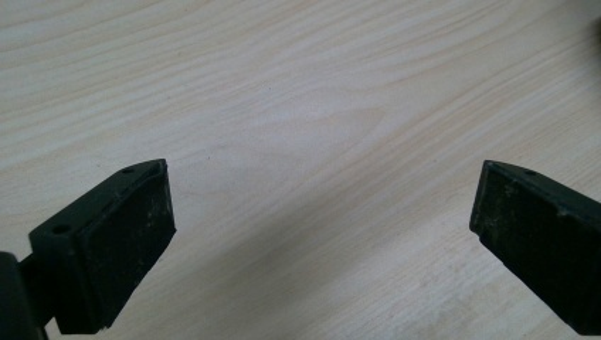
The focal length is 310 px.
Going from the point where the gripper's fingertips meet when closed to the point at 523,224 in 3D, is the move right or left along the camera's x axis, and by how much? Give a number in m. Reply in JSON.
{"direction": "right", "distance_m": 0.045}

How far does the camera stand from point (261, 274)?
14.1 cm

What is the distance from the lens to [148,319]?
13.1 cm

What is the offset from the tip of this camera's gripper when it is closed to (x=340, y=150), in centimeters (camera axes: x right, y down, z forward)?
(1.1, -1.2, 5.1)

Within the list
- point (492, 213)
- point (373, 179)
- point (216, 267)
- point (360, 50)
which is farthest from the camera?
point (360, 50)

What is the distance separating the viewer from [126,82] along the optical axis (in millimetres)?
159

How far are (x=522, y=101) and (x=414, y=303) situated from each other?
0.459 ft

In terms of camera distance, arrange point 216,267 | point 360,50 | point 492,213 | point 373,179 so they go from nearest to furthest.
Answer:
point 492,213
point 216,267
point 373,179
point 360,50

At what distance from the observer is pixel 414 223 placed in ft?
0.514

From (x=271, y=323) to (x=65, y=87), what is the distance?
154mm

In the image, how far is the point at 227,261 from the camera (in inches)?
5.55

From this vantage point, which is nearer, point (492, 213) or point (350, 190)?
point (492, 213)

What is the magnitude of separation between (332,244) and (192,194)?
0.235 feet

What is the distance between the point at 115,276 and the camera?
2.66 inches

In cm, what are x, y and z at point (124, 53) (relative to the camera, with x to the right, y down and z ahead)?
(-9.4, -6.3, 16.3)

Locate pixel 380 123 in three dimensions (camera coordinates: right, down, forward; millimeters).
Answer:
(44, -26, 170)

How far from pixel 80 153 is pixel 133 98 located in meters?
0.037

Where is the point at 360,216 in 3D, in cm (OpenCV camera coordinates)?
(3.0, 2.3, 15.4)

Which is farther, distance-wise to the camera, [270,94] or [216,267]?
[270,94]

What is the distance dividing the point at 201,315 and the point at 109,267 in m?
0.080

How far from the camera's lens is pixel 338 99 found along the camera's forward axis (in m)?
0.171

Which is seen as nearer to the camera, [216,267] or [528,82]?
[216,267]

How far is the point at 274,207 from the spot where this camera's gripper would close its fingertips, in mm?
48

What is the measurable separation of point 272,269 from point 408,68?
0.138 m

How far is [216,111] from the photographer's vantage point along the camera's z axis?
16.0 cm

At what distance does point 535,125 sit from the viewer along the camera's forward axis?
183mm

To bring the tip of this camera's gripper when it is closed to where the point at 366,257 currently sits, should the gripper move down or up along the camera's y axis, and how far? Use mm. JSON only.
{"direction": "down", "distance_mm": 40}
